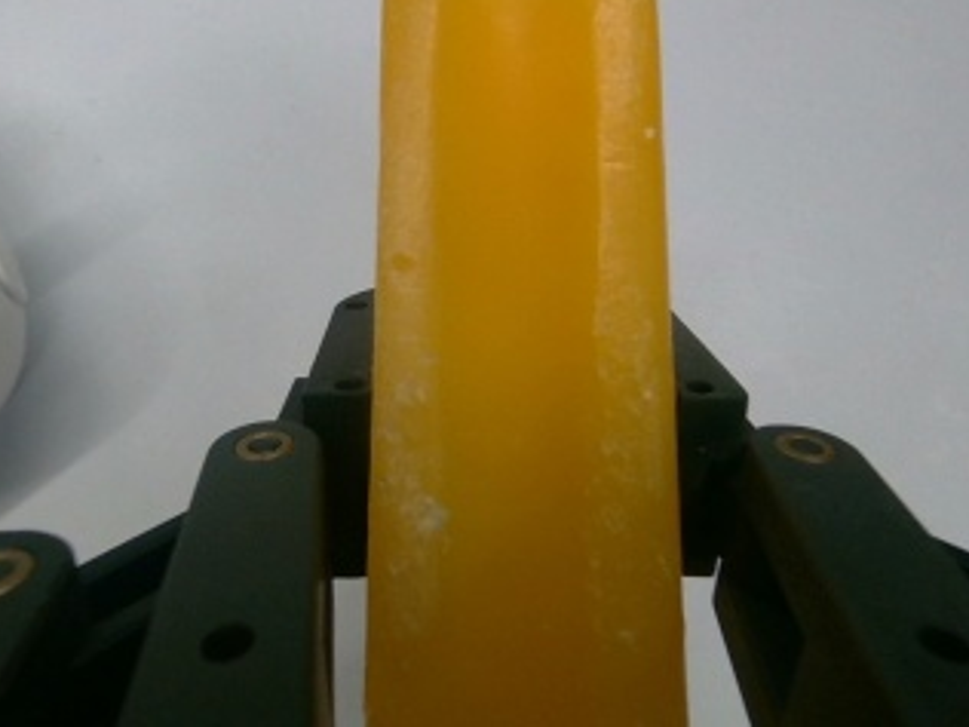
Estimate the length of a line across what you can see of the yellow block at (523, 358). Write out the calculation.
Actual span ≈ 3.4 cm
Endpoints: (375, 358), (670, 358)
Span in pixels = 670 − 375 = 295 px
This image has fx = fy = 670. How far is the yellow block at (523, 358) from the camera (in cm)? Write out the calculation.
Distance from the camera = focal length × actual span / span in pixels = 670 × 3.4 / 295 = 7.7 cm
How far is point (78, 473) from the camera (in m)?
0.187
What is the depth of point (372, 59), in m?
0.234
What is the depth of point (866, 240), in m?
0.235
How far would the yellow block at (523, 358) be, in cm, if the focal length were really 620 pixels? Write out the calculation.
Distance from the camera = focal length × actual span / span in pixels = 620 × 3.4 / 295 = 7.1 cm
